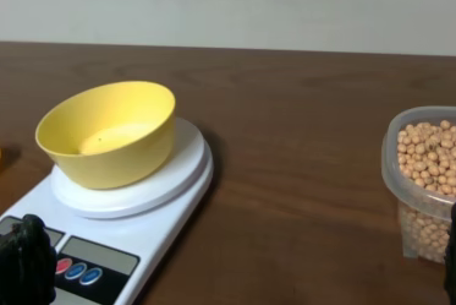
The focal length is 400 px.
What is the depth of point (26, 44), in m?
0.81
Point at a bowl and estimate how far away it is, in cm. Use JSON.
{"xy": [104, 134], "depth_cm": 38.0}
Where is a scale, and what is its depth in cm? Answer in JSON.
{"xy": [113, 228], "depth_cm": 30.8}
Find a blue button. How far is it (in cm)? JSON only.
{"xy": [93, 273], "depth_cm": 27.5}
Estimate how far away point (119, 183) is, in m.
0.32
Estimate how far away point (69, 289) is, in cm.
26.7
